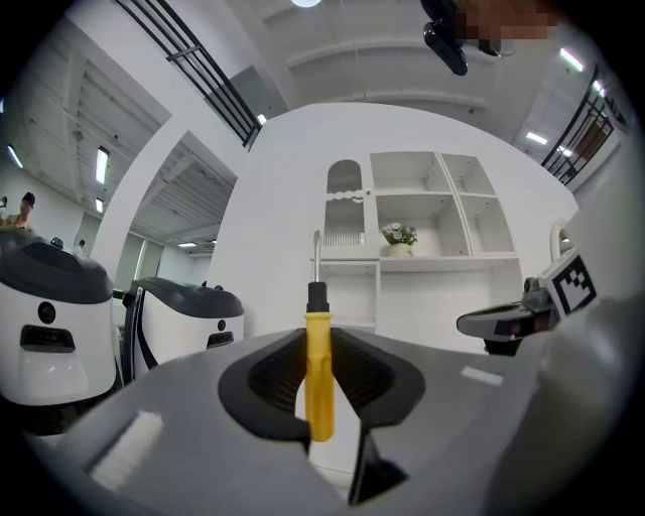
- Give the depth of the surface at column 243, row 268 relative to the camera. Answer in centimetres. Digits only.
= 110.7
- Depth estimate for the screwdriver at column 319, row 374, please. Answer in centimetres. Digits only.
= 9.6
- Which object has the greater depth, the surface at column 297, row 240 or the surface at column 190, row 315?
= surface at column 297, row 240
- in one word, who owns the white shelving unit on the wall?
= can't tell from a photo
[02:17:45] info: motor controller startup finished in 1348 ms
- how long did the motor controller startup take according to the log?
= it took 1348 ms.
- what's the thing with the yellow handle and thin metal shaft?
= a screwdriver
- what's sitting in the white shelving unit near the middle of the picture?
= it's a potted plant with white flowers and green leaves.
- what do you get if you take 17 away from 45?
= 45 minus 17 is 28.
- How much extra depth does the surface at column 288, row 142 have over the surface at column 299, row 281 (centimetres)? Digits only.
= 51.6
